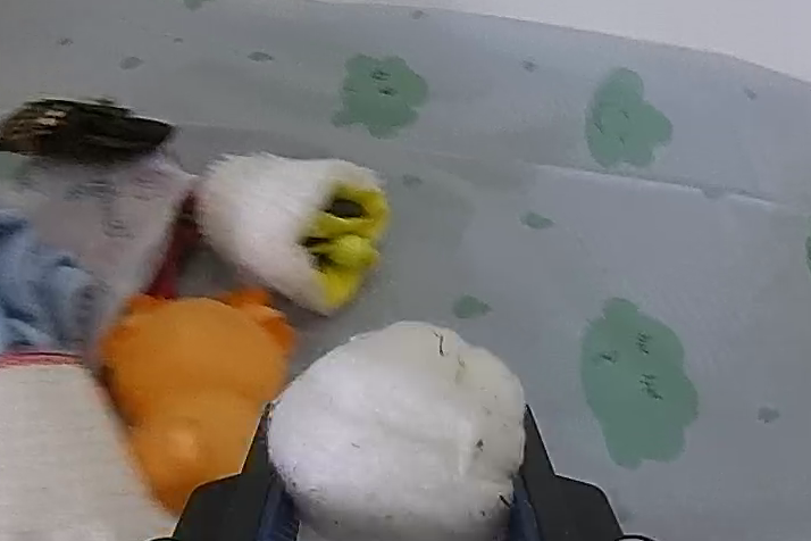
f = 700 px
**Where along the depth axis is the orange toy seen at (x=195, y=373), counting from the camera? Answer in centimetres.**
17.5 cm

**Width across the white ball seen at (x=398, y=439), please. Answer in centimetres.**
3.5 cm

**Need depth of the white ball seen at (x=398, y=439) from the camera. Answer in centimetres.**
8.9 cm

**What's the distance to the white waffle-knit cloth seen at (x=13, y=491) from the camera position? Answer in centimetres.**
12.4 cm

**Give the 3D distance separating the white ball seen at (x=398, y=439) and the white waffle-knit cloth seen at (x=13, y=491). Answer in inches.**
3.6 in

